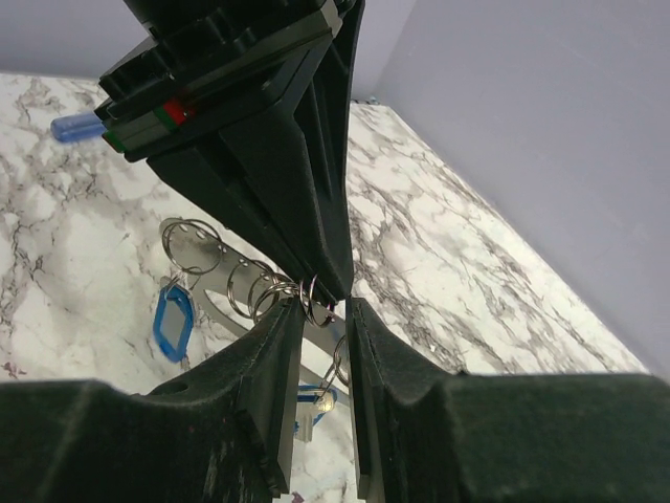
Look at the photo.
<question>Estimate how far from the lens point (247, 200) is. In inches, please. Roughly is fine.</question>
<answer>~5 inches.</answer>
<question>Which is farther away in this picture, point (476, 213) or point (26, 459)?</question>
<answer>Point (476, 213).</answer>
<question>What's the distance to point (135, 181) from the camera position, in inches? Roughly is fine.</question>
<answer>~16 inches.</answer>
<question>What's the depth to point (574, 316), in inches? Roughly is fine.</question>
<answer>~21 inches.</answer>
<question>Tell me how far into the scene point (303, 148) sits, measured from the camera. In inches, please. Roughly is fine.</question>
<answer>~4 inches.</answer>
